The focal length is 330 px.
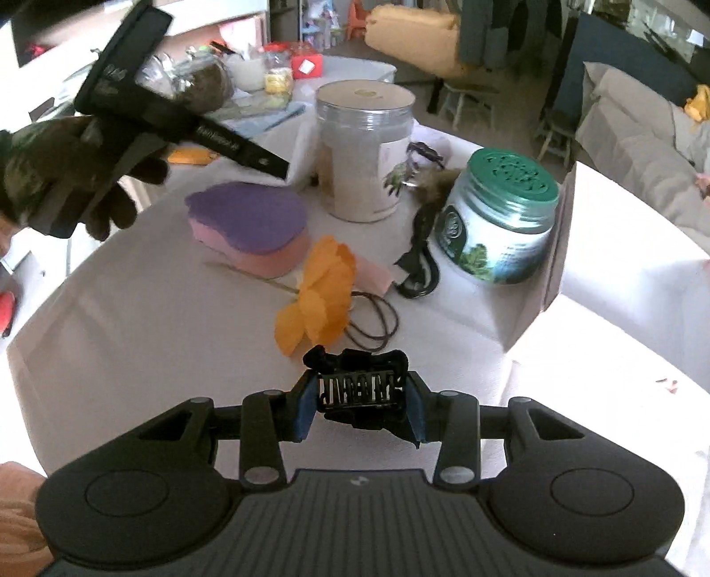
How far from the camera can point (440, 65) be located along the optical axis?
1.40 m

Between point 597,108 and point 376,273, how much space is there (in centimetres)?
159.1

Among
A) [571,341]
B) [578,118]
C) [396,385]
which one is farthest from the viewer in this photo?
[578,118]

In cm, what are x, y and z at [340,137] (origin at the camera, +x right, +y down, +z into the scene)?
(-1.4, -11.2, 21.0)

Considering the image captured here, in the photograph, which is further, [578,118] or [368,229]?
[578,118]

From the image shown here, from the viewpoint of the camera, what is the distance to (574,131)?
1.26 metres

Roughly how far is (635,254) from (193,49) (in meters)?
0.96

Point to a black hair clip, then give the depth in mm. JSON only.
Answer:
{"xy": [357, 381], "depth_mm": 121}

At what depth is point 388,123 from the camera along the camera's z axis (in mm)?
200

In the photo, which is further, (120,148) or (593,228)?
(593,228)

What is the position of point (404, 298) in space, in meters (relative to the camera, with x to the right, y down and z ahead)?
(0.030, -0.001, 0.228)

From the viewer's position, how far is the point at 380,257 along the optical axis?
0.816 ft

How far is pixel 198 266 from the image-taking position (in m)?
0.24

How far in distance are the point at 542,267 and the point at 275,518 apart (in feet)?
0.72

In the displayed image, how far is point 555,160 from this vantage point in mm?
1391

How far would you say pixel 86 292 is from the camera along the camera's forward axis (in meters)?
0.22

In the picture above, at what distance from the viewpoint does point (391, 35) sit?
1334 millimetres

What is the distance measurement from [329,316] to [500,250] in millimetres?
116
